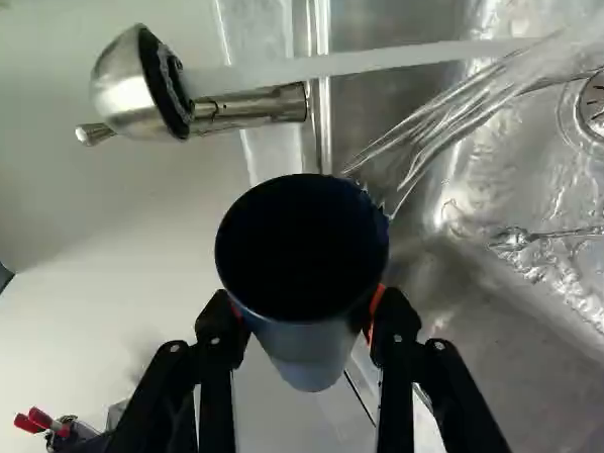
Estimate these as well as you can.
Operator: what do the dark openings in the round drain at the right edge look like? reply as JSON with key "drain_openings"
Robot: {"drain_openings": "slots"}
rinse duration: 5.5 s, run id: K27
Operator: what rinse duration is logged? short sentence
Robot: The logged rinse duration is 5.5 s.
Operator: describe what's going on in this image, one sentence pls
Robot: A gripper holds a cup with a dark interior beside a metal sink while water runs from a faucet and splashes off.
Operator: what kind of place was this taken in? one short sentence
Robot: It was taken at a metal sink next to a pale countertop.
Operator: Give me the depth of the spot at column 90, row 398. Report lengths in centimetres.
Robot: Roughly 59.1 centimetres from the viewpoint.
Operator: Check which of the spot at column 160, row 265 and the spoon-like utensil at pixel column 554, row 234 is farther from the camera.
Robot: The spot at column 160, row 265 is further.
